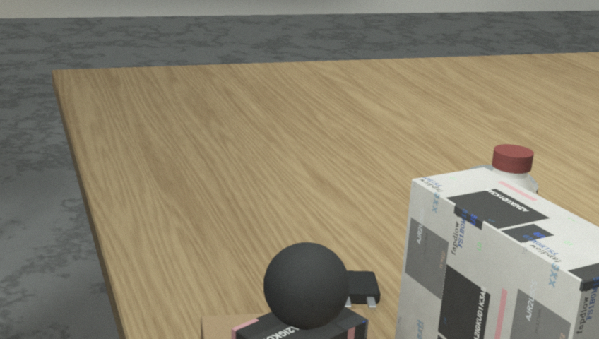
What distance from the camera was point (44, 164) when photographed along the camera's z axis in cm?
271.5

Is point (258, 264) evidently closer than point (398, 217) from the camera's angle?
Yes

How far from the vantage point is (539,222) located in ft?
1.630

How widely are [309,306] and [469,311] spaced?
9.8 cm

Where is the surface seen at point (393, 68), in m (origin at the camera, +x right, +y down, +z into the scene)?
(0.175, -0.187, 1.576)

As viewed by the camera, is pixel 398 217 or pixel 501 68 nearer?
pixel 398 217

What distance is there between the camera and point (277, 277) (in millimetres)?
537

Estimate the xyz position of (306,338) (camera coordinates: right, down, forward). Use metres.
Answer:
(0.005, 0.110, 0.550)

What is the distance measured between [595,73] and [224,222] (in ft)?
3.271

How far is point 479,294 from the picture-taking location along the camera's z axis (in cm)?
50.6

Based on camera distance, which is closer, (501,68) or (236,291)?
(236,291)

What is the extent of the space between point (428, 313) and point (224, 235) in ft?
1.194

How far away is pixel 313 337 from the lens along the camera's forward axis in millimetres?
552

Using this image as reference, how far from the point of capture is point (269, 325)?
563 millimetres

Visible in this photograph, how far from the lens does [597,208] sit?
1.000 m

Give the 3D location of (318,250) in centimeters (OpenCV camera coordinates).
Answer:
(1.2, 5.2, 54.5)

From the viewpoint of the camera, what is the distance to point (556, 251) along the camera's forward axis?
1.515 ft

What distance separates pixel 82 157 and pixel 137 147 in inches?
2.98

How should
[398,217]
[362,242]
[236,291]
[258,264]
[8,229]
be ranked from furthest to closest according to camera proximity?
[8,229], [398,217], [362,242], [258,264], [236,291]

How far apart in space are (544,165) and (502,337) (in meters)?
0.677

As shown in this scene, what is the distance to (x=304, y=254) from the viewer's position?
1.770 ft

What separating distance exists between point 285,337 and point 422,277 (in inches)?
3.85

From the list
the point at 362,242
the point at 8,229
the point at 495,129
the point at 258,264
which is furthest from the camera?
the point at 8,229
